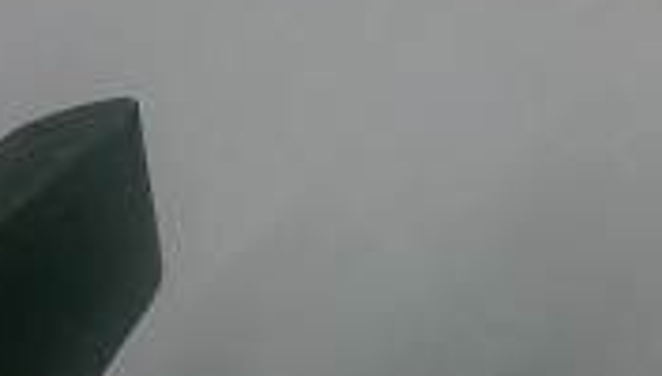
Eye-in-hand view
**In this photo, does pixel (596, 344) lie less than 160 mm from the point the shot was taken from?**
yes

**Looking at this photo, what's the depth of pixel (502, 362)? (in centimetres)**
approx. 13.1 cm

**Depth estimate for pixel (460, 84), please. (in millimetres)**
approx. 171 mm

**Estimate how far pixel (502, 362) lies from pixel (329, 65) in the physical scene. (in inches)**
approx. 3.2 in

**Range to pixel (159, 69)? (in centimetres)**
approx. 19.5 cm

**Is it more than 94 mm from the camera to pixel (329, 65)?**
yes

